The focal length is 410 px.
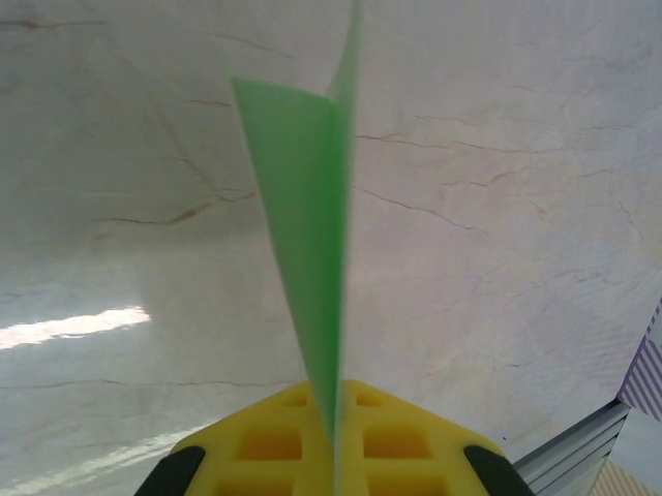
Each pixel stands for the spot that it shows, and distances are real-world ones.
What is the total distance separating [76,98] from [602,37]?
223mm

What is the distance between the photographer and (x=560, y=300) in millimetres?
274

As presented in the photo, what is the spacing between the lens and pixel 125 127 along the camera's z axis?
100 millimetres

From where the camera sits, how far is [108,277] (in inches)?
4.38

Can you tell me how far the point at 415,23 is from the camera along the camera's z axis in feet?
0.439

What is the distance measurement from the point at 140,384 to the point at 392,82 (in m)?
0.129

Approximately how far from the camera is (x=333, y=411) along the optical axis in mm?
73

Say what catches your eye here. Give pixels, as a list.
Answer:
- paper plane (305, 237)

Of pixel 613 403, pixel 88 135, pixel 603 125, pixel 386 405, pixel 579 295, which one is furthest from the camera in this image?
pixel 613 403

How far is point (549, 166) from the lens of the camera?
20.8 centimetres

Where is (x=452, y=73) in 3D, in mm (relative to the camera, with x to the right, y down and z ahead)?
(47, -65, 150)

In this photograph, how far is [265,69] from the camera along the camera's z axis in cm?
11.3

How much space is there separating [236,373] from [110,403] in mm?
41

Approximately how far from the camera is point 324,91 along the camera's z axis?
12.5 centimetres

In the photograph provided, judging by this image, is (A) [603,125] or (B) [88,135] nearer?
(B) [88,135]

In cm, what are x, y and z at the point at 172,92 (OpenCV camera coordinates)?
(-3.9, -4.0, 10.3)

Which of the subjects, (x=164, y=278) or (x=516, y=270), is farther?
(x=516, y=270)
